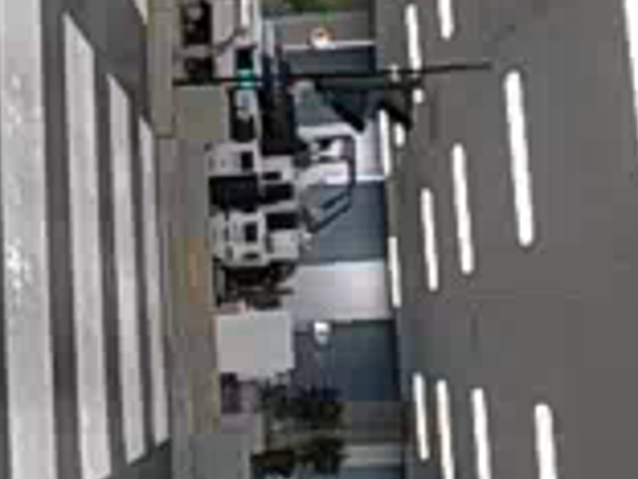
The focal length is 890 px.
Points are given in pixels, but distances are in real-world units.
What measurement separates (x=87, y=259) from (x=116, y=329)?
25.97 inches

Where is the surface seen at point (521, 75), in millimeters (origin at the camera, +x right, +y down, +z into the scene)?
(1395, -1149, 6489)

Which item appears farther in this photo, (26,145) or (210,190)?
(210,190)

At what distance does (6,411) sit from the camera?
9.665ft

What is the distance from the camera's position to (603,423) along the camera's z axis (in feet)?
16.945

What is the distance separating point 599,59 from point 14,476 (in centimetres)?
369.9

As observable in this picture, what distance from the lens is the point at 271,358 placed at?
8.959 m

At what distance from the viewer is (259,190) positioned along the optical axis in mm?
9546

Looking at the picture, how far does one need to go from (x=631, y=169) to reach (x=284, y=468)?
10475mm

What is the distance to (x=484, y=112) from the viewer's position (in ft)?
25.357

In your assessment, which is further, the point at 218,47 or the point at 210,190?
the point at 210,190

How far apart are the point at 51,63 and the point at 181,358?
351.4 centimetres

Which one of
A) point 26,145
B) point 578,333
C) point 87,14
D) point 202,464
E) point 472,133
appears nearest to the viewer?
point 26,145

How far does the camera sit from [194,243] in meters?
7.650

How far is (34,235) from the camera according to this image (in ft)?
11.188

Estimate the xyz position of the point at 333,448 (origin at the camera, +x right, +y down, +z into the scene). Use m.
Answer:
(0.183, 3.306, 14.073)

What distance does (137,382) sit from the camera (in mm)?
5288

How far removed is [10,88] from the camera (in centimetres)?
326.5

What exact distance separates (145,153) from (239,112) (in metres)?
3.242

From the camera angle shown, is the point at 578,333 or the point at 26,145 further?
the point at 578,333

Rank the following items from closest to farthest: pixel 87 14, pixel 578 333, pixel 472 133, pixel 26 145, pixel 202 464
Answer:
pixel 26 145 → pixel 87 14 → pixel 578 333 → pixel 202 464 → pixel 472 133

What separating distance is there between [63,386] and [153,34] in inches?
143.38

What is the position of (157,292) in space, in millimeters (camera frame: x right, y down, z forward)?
(-1154, 377, 6188)
